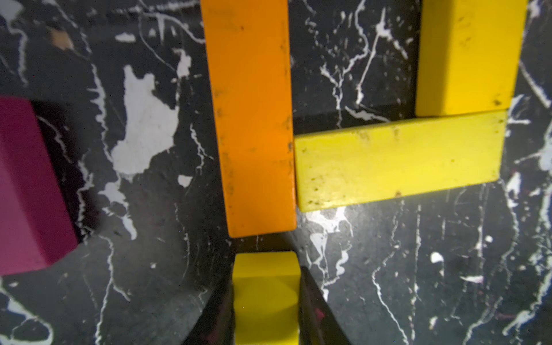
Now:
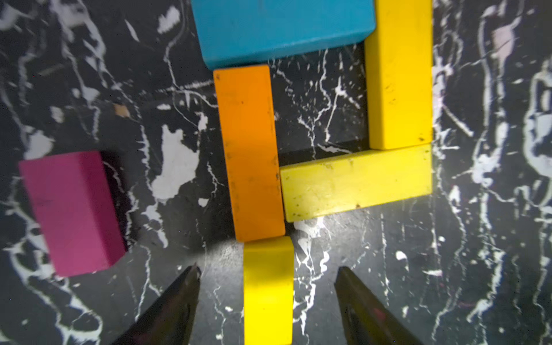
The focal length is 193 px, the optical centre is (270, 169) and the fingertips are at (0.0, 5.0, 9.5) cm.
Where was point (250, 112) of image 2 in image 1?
[254, 45]
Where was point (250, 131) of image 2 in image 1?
[253, 75]
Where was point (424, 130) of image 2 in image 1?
[503, 90]
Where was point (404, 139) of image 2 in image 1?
[474, 101]
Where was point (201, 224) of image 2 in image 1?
[181, 210]
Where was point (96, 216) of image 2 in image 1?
[24, 197]
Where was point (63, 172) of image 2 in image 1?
out of view
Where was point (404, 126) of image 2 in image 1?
[476, 81]
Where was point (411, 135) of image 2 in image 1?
[484, 96]
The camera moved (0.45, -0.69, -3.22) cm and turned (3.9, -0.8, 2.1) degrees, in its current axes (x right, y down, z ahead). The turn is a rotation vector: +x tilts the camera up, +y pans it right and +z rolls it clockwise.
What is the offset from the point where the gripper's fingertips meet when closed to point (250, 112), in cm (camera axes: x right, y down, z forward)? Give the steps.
Match in image 1: (254, 45)
Lens distortion: small
Corrected for the turn = (254, 45) rotated by (-3.9, 0.8, -2.1) degrees = (253, 64)
Parallax in y = 64 - 112 = -48 px
Pixels from centre = 64 - 169 = -105 px
Depth = (focal length × move down - pixels from centre × move ahead) / parallax = (193 × (-0.69) - (-105) × (-3.22)) / (-48) = (-133.17 - 338.1) / (-48) = -471.27 / (-48) = 9.8 cm
Right of the camera ≈ -1.0 cm
Down from the camera ≈ -2.7 cm
Offset = (right, down, depth) - fingertips = (-1.0, -2.7, 9.8) - (0.0, 5.0, 9.5) = (-1.0, -7.7, 0.3) cm
Between the fingers? no
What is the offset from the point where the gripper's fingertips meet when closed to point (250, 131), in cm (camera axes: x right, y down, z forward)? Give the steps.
Match in image 1: (253, 75)
Lens distortion: small
Corrected for the turn = (253, 75) rotated by (-3.9, 0.8, -2.1) degrees = (253, 91)
Parallax in y = 91 - 131 = -40 px
Pixels from centre = 91 - 169 = -78 px
Depth = (focal length × move down - pixels from centre × move ahead) / parallax = (193 × (-0.69) - (-78) × (-3.22)) / (-40) = (-133.17 - 251.16) / (-40) = -384.33 / (-40) = 9.6 cm
Right of the camera = (x - centre x) × depth / focal length = (250 - 270) × 9.6 / 193 = -1.0 cm
Down from the camera = (y - centre y) × depth / focal length = (131 - 169) × 9.6 / 193 = -1.9 cm
Offset = (right, down, depth) - fingertips = (-1.0, -1.9, 9.6) - (0.0, 5.0, 9.5) = (-1.0, -6.9, 0.1) cm
Between the fingers? no
